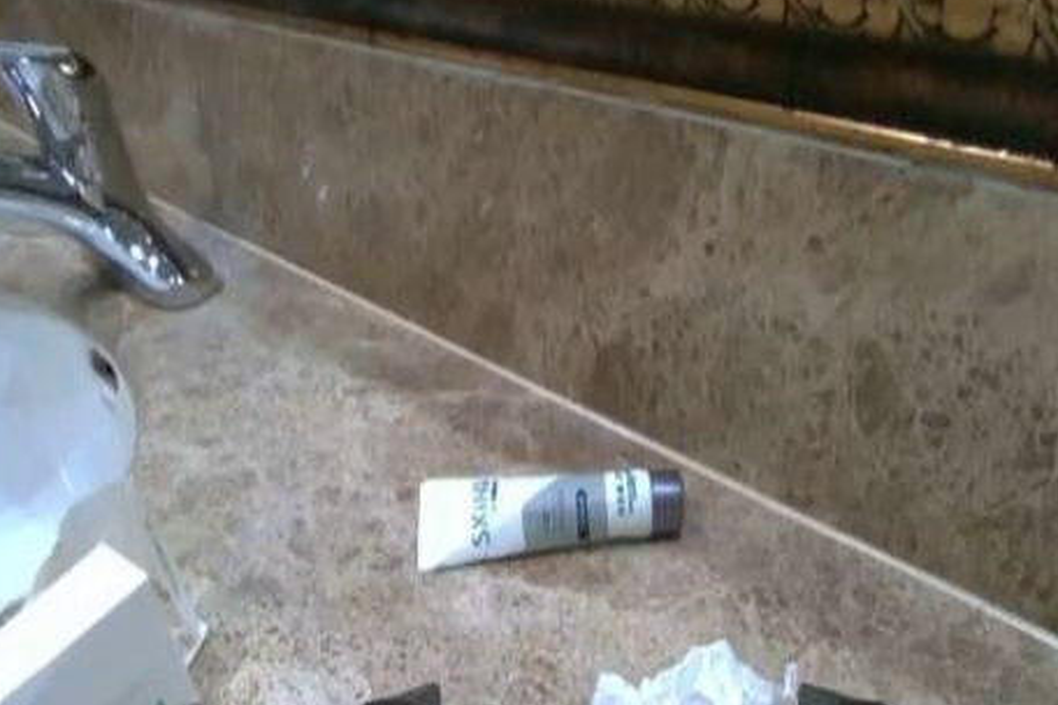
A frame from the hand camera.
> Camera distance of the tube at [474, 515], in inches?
13 in
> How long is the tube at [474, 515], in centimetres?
12 cm
